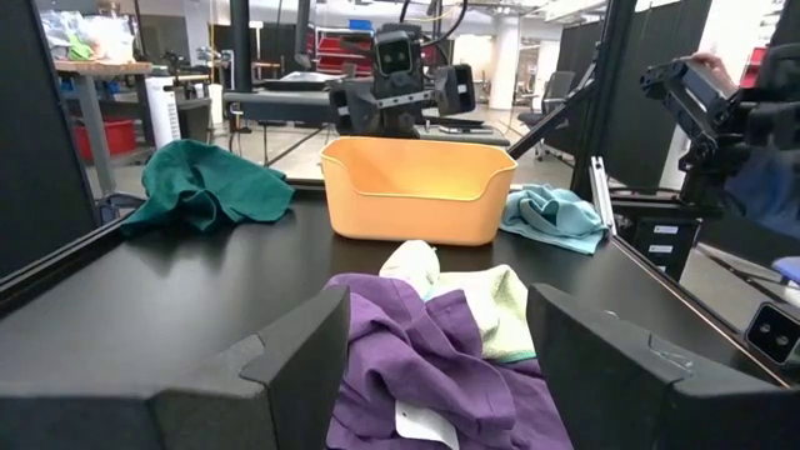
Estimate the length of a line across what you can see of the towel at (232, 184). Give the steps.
True span: about 20.1 cm
Opposite edges: (145, 187), (284, 183)
Apparent span = sqrt((284 - 145)^2 + (187 - 183)^2) = 139 px
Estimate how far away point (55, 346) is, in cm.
34.6
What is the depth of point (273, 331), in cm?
7.6
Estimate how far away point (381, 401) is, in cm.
26.3
